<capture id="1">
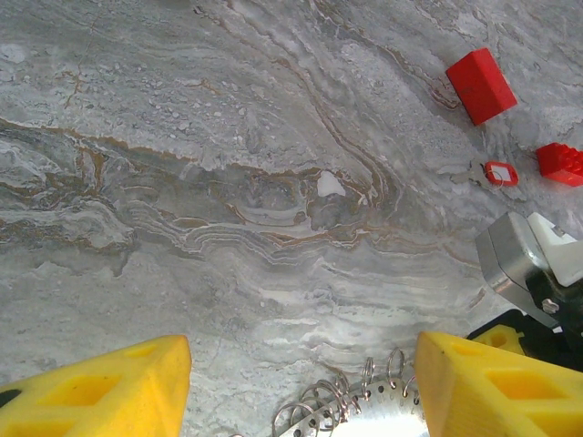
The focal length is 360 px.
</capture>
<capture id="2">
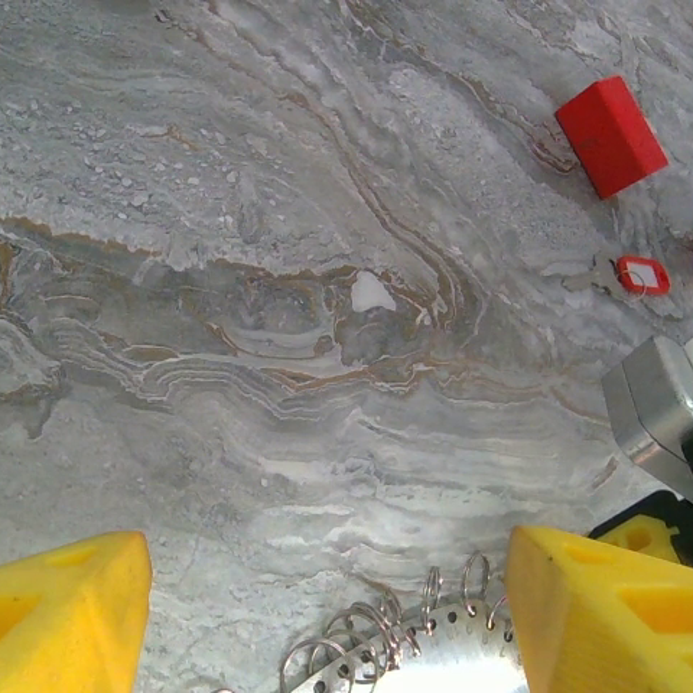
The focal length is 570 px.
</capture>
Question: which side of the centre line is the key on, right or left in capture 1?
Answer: Right.

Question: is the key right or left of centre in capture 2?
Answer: Right.

